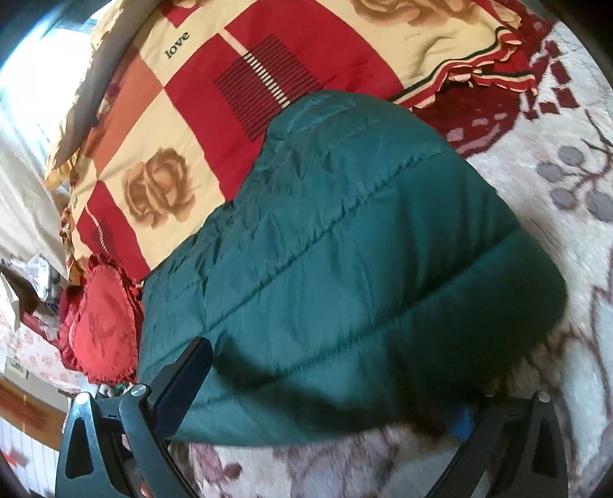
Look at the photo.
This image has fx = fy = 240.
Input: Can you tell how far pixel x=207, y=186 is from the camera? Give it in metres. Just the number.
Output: 0.315
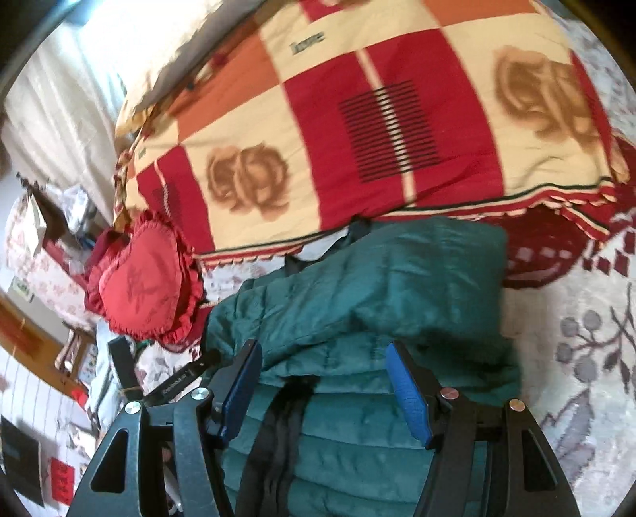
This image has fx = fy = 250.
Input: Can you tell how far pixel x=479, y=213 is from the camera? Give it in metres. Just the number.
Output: 0.269
